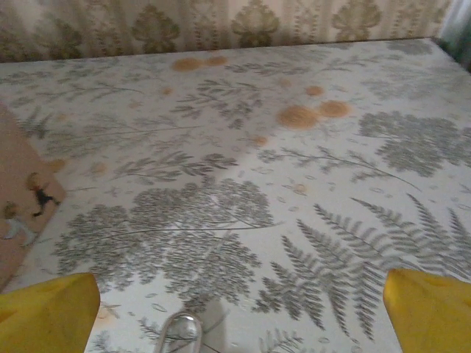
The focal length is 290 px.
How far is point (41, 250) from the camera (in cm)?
20.1
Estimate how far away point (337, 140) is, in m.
0.265
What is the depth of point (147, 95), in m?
0.333
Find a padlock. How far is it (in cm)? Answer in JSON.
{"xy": [184, 332], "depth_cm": 16.1}
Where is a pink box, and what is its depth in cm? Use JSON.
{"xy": [18, 198], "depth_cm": 18.9}
